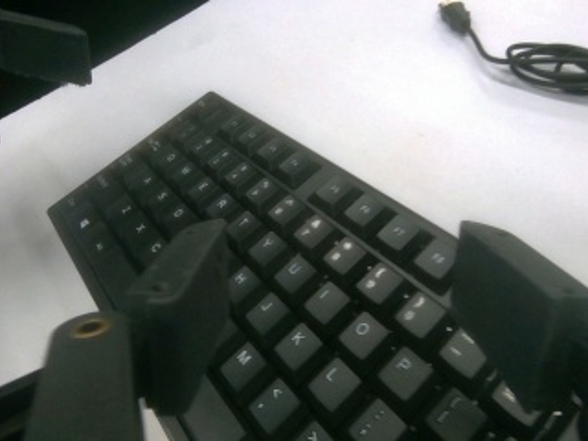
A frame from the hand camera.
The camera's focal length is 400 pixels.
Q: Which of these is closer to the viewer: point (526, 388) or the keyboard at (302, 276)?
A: point (526, 388)
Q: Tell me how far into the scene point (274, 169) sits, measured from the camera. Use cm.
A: 19.9 centimetres
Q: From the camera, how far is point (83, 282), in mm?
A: 213 millimetres
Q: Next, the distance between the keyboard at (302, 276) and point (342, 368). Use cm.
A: 3.9 centimetres
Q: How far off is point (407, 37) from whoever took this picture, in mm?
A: 281 millimetres
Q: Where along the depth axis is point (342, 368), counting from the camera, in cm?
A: 13.3 centimetres
